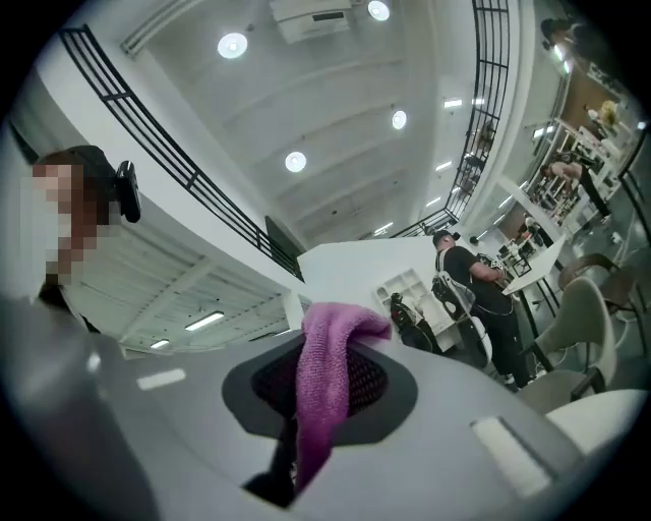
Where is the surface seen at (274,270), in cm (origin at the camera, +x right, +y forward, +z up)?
(-90.3, 263.7, -28.0)

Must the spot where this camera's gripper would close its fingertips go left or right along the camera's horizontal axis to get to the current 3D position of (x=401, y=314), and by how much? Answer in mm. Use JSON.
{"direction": "right", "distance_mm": 1092}

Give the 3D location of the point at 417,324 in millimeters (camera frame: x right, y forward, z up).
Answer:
(1240, 1786, -938)

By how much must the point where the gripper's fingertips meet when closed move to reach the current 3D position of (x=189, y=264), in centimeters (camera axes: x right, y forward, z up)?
(-185.9, 161.2, -8.1)

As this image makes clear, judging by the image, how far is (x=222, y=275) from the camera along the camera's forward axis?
6.968ft

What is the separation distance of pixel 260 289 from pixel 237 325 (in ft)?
7.043

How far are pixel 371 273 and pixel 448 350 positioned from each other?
234.3cm

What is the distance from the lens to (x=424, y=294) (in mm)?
2765

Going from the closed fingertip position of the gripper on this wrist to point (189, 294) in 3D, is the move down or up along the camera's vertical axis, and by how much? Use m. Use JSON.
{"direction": "down", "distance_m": 0.646}

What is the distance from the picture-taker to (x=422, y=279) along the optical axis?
2967 millimetres

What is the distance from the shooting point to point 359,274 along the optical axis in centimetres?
354.9

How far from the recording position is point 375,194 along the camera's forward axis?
6.707 m

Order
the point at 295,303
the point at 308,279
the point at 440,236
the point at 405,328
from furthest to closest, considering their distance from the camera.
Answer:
1. the point at 308,279
2. the point at 295,303
3. the point at 405,328
4. the point at 440,236

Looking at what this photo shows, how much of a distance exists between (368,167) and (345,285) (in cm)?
478.7

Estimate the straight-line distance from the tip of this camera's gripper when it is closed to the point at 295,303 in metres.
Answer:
2.909

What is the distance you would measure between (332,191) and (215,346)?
7662mm

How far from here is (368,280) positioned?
3393 millimetres

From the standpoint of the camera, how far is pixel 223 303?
276.7 cm

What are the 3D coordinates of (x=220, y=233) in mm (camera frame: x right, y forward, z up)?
(-1297, 1683, 257)

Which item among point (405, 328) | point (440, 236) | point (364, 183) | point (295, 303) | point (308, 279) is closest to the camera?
point (440, 236)

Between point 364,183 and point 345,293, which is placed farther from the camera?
point 364,183

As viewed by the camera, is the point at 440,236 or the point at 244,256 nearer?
the point at 440,236

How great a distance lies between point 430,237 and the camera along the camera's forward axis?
3.487 metres

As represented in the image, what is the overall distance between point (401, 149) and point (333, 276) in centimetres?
579.7

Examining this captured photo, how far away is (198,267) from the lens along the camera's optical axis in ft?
5.649

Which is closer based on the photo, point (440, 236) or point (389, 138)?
point (440, 236)

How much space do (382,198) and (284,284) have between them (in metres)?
6.465
